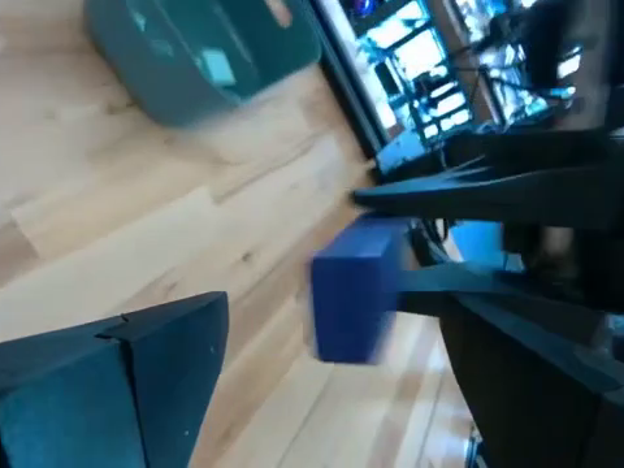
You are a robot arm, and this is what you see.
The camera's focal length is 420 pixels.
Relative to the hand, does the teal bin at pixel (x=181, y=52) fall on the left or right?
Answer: From what I can see, left.
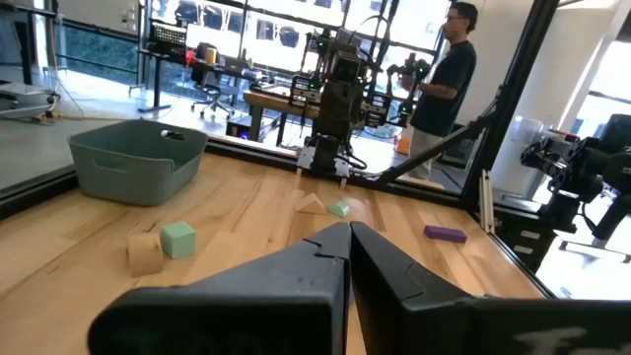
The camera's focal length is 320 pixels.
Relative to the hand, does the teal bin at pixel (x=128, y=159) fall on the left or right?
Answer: From what I can see, left.
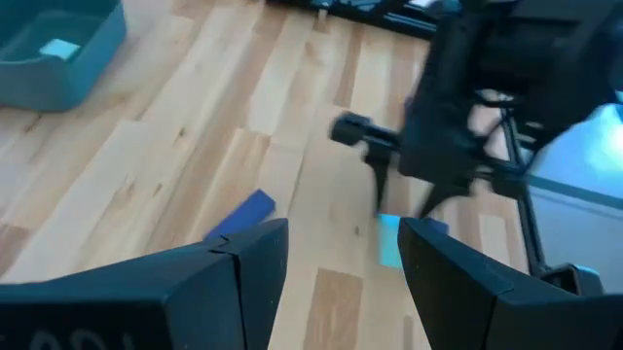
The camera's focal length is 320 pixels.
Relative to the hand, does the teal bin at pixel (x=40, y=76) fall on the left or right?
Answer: From what I can see, left.
